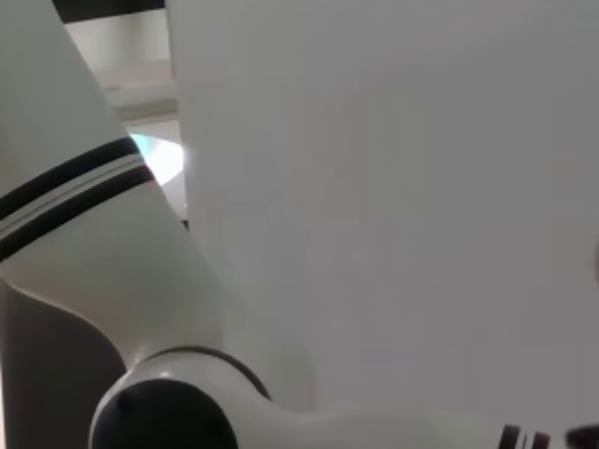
Camera distance of the spot at pixel <423, 173>? (Unit: inches)
Answer: 27.8 inches
Please tell me the depth of the spot at pixel <331, 313> as seen from the camera. (Unit: inches)
Answer: 28.2 inches
Depth estimate for the spot at pixel <543, 157>, please. (Unit: inches)
Answer: 27.1 inches
How far does the camera sit from the spot at pixel <365, 333>? (Unit: inches)
Answer: 28.0 inches
is the spot at pixel <511, 405> closer than 10 inches to the camera
Write 1 for yes and 0 for no.
Answer: 0
Find the distance between the spot at pixel <511, 405> and the spot at pixel <337, 69>. (Unit: inches)
Answer: 8.8 inches
